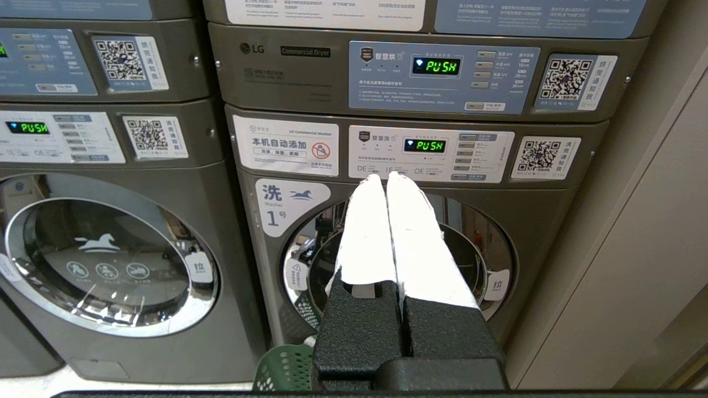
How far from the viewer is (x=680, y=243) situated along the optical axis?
0.721 meters

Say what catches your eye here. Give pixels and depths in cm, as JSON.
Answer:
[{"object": "green laundry basket", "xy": [282, 367], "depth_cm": 103.5}]

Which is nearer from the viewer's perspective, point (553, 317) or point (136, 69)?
point (136, 69)

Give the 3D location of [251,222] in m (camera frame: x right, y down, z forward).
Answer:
(-0.224, 0.051, 0.784)

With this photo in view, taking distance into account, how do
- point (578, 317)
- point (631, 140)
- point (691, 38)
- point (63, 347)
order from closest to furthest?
1. point (691, 38)
2. point (631, 140)
3. point (578, 317)
4. point (63, 347)

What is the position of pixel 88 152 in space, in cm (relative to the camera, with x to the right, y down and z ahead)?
(-50.5, -8.7, 68.0)

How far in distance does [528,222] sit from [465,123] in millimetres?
284

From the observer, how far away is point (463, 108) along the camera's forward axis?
0.578 meters

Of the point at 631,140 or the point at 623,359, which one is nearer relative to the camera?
the point at 631,140

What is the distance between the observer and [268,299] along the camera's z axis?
937 millimetres

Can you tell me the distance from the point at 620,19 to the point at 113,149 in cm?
86.2

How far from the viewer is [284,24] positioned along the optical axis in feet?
1.712

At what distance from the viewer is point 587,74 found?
0.549 m

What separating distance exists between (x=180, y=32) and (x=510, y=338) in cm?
111.3

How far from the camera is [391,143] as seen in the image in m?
0.622

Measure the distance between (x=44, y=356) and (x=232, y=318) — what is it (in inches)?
28.69

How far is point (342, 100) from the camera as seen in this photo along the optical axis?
58.2 centimetres

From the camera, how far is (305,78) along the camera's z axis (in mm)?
567
